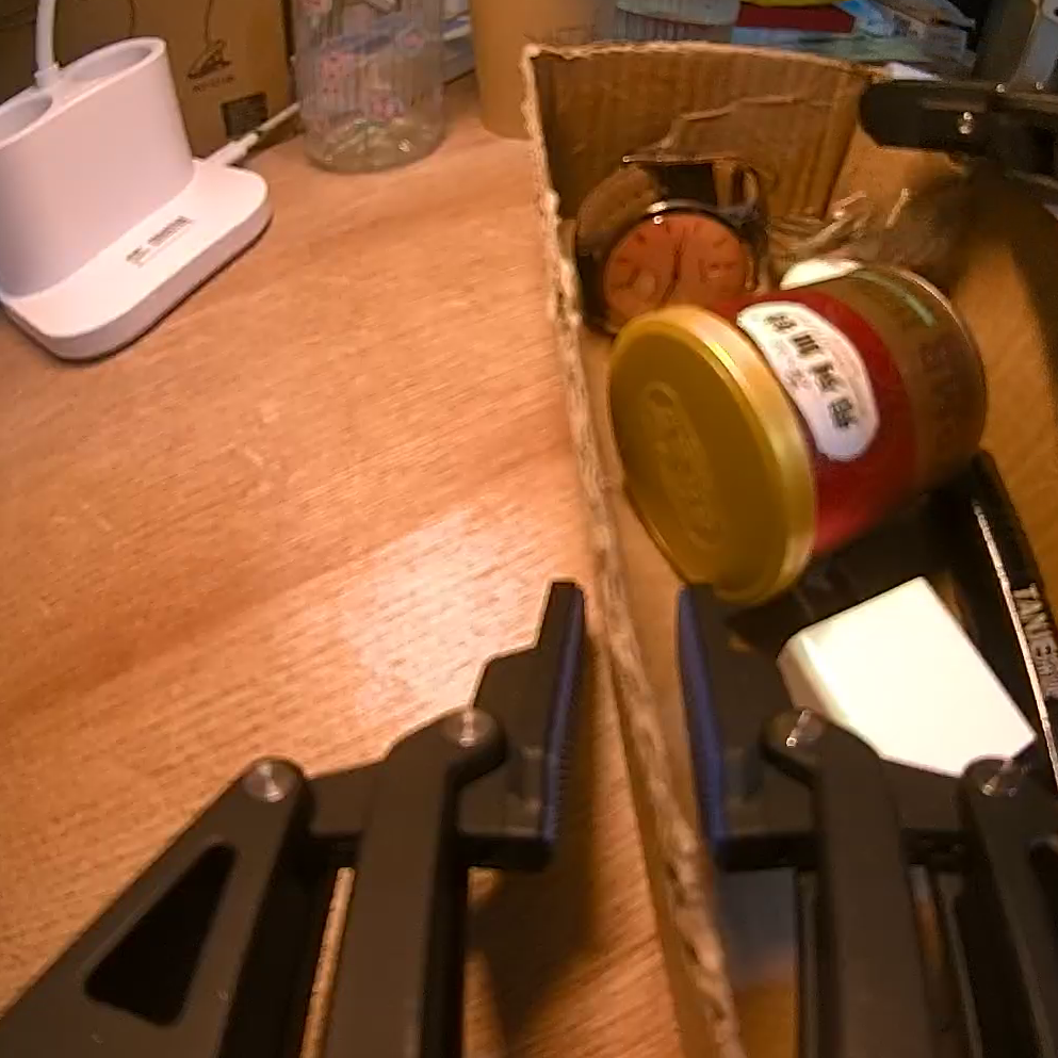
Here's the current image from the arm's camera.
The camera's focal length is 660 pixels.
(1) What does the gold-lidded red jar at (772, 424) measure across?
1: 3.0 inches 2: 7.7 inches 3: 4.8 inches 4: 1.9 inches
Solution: 4
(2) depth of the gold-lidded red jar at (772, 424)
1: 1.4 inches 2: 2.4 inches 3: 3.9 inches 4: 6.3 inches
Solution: 3
